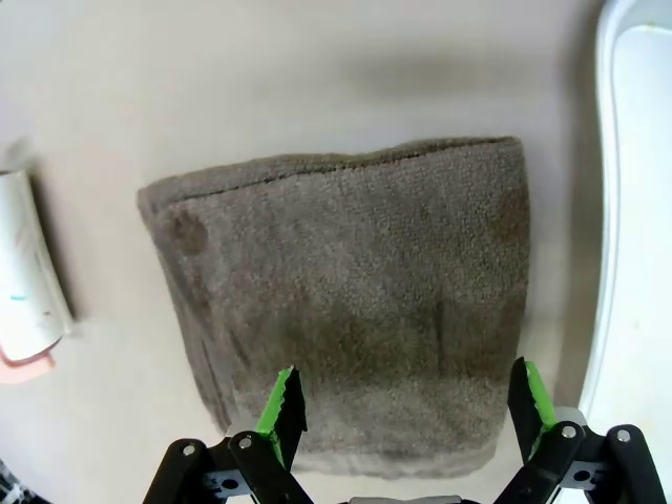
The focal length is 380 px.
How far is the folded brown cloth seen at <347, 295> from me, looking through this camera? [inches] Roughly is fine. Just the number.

6

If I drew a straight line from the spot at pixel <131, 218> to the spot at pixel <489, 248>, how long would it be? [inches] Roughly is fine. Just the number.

6

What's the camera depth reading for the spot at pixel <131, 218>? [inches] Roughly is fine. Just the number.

7

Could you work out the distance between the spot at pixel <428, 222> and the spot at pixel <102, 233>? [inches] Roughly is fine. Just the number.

6

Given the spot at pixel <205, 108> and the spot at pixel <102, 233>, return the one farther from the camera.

spot at pixel <102, 233>

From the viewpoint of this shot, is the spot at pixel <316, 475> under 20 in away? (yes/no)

yes

